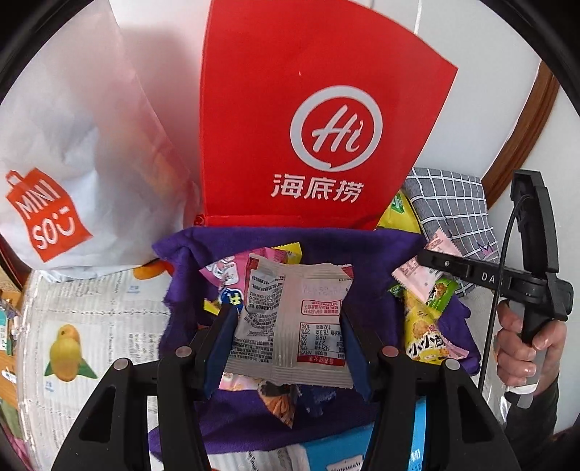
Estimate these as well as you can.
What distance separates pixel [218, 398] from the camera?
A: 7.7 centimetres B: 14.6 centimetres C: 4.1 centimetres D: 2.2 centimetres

B: 14.6 centimetres

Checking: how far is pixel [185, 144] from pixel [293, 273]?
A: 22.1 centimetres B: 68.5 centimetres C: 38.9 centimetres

A: 22.1 centimetres

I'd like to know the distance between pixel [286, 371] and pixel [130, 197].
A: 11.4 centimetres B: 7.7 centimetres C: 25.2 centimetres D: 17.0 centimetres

D: 17.0 centimetres

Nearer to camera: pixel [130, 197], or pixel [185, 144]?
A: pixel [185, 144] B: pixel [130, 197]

B: pixel [130, 197]

